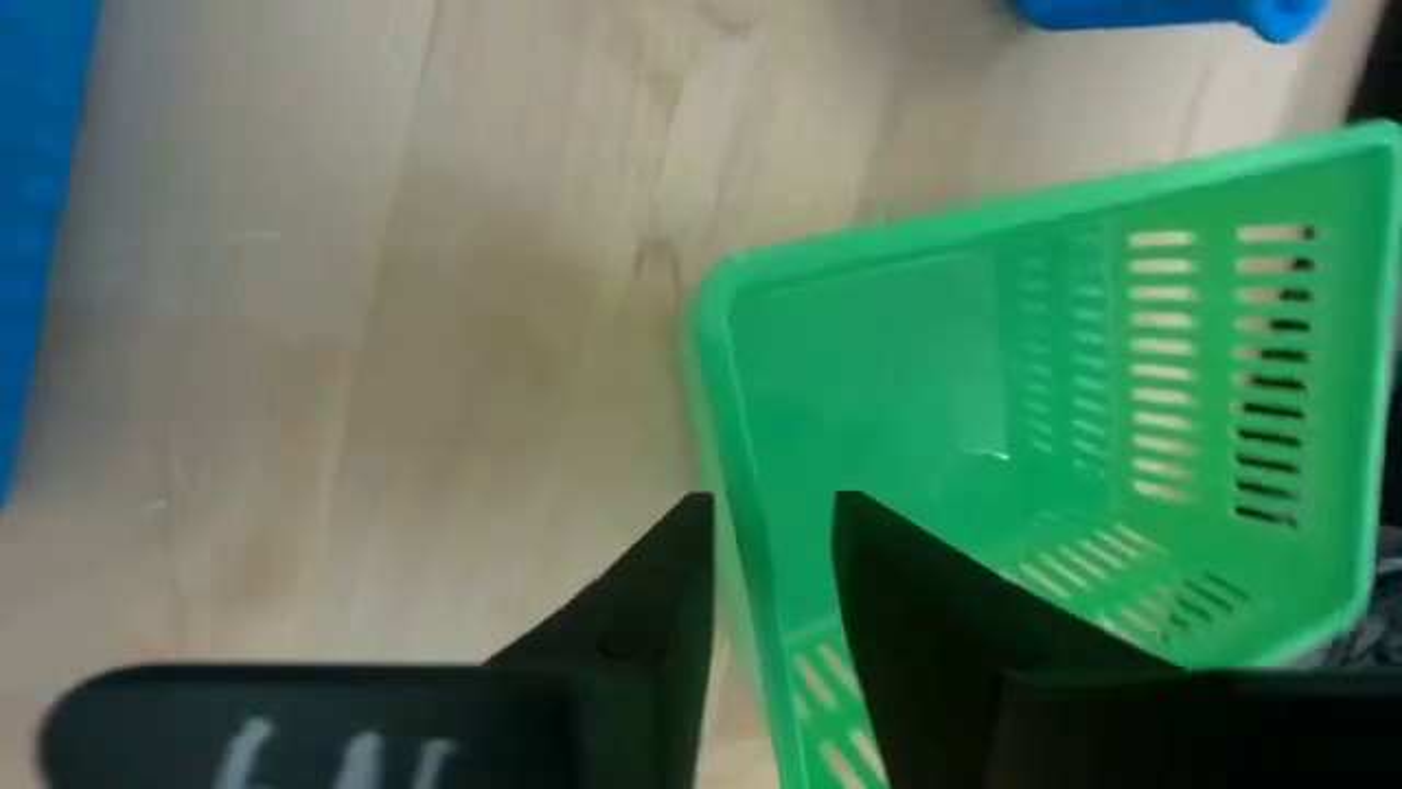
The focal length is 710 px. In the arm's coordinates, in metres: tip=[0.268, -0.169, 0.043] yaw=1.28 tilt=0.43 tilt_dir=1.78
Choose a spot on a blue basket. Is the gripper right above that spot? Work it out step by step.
Blue basket: pixel (36, 88)
Spot straight below the gripper: (671, 450)
Error right in the image ≈ -0.099 m
Error up in the image ≈ 0.063 m
Image right, in the arm's axes = (cos(yaw), sin(yaw)) = (cos(1.28), sin(1.28)) = (0.287, 0.958)
Image up, in the arm's axes = (-sin(yaw), cos(yaw)) = (-0.958, 0.287)
Move = error right × image right + error up × image up = -0.099 × (0.287, 0.958) + 0.063 × (-0.958, 0.287) = (-0.089, -0.077) m
Target = tip + move = (0.268, -0.169) + (-0.089, -0.077) = (0.179, -0.246) m
Length of the move = √((-0.089)² + (-0.077)²) = 0.118 m
Lined up (within 0.02 m)? 0.118 ≥ 0.02, so no
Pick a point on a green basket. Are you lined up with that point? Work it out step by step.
Green basket: pixel (1074, 362)
Spot straight below the gripper: (671, 450)
Error right in the image ≈ 0.089 m
Error up in the image ≈ 0.018 m
Image right, in the arm's axes = (cos(yaw), sin(yaw)) = (cos(1.28), sin(1.28)) = (0.287, 0.958)
Image up, in the arm's axes = (-sin(yaw), cos(yaw)) = (-0.958, 0.287)
Move = error right × image right + error up × image up = 0.089 × (0.287, 0.958) + 0.018 × (-0.958, 0.287) = (0.008, 0.090) m
Target = tip + move = (0.268, -0.169) + (0.008, 0.090) = (0.276, -0.079) m
Length of the move = √(0.008² + 0.090²) = 0.090 m
Lined up (within 0.02 m)? 0.090 ≥ 0.02, so no
